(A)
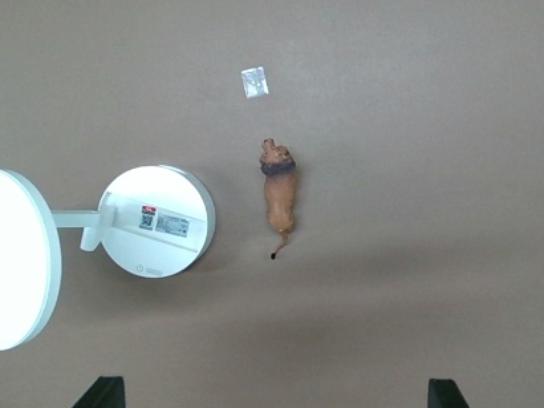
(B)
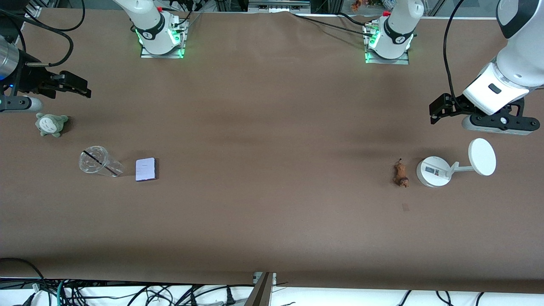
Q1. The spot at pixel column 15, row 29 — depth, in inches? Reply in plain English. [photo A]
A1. The camera depth at the spot at pixel column 15, row 29 is 22.6 inches.

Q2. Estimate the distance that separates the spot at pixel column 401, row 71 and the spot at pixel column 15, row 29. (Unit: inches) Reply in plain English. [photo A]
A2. Measured in 3D, the distance from the spot at pixel column 401, row 71 to the spot at pixel column 15, row 29 is 16.5 inches.

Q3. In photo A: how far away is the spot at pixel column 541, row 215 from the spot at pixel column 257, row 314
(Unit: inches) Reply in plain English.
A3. As the crow flies, the spot at pixel column 257, row 314 to the spot at pixel column 541, row 215 is 12.8 inches.

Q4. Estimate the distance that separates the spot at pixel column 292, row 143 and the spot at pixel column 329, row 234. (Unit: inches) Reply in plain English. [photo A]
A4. The spot at pixel column 292, row 143 and the spot at pixel column 329, row 234 are 4.2 inches apart.

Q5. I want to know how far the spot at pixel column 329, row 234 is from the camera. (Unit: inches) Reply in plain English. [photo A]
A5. Seen from the camera, the spot at pixel column 329, row 234 lies at a depth of 22.0 inches.

